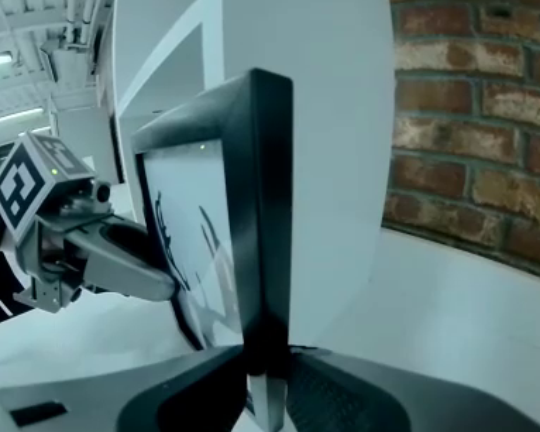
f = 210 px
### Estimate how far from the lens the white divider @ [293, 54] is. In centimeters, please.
It's roughly 11.2 cm from the lens.

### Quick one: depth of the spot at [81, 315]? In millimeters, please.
Roughly 214 mm from the viewpoint.

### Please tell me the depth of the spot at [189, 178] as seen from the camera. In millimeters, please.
111 mm from the camera.

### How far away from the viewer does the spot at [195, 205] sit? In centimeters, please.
That's 11.3 cm.

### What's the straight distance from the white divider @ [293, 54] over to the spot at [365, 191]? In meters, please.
Straight line: 0.134 m.

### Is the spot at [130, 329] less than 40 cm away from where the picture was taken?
Yep

